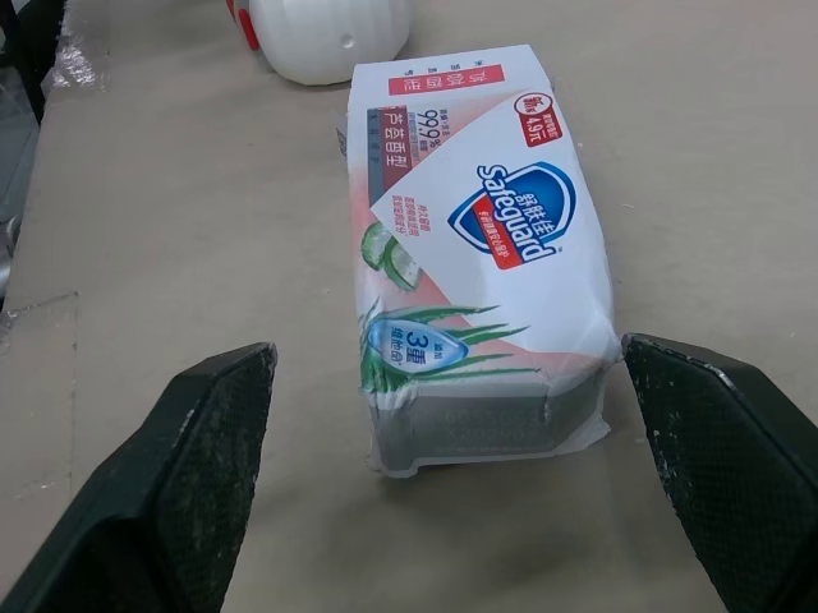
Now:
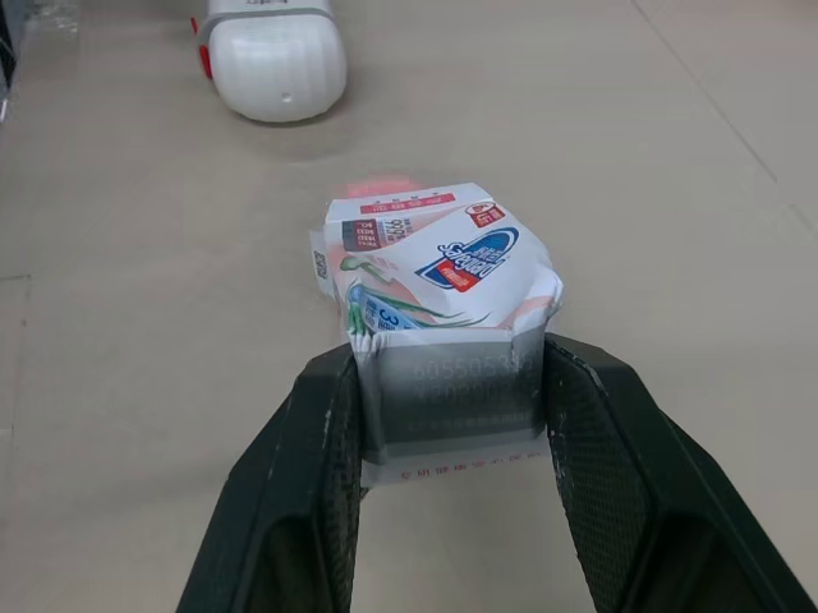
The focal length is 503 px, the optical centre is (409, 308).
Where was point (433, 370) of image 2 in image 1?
moved
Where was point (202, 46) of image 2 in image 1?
[242, 10]
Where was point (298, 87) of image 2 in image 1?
[360, 27]
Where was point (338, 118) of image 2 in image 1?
hidden
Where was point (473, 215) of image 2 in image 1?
moved
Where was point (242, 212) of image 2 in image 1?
[319, 177]
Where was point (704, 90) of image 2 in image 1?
out of view
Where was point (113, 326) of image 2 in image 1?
[182, 330]
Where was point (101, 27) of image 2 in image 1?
[134, 47]
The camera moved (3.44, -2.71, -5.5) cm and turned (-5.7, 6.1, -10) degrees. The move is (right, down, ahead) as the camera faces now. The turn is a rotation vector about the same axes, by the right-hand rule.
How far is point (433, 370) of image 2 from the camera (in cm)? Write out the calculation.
Same point in image 1: it moved, so can't triangulate
Depth by eye ≈ 8.1 cm
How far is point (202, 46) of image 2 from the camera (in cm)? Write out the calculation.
Same point in image 1: (242, 10)
Lens distortion: small
With the camera's turn undone = (242, 10) rotated by (5.7, -6.1, 10) degrees = (232, -109)
Shift in y = -109 − 46 = -155 px
Pixels from centre = -109 − 308 = -417 px
Depth = (focal length × move down − pixels from centre × move ahead) ÷ shift = (503 × (-2.71) − (-417) × (-5.5)) ÷ (-155) = (-1363.13 − 2293.5) ÷ (-155) = -3656.63 ÷ (-155) = 23.6 cm
